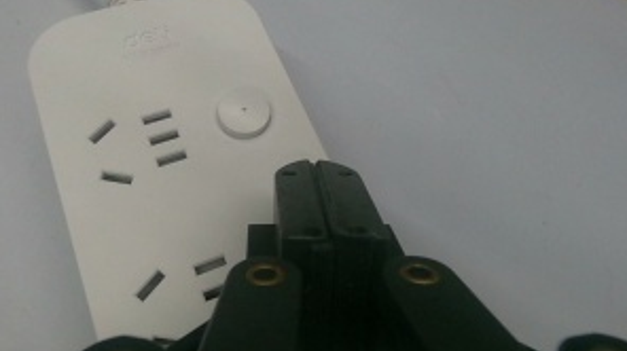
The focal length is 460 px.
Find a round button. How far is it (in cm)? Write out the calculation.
Location: (244, 115)
Edge pixels: (217, 113), (270, 113)
Size in pixels = 270 - 217 = 53 px
Actual size: about 1.4 cm
Depth = focal length * actual size / size in pixels = 460 * 1.4 / 53 = 12.2 cm
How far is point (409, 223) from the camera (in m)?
0.150
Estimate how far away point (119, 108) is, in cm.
11.8
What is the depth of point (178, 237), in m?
0.106
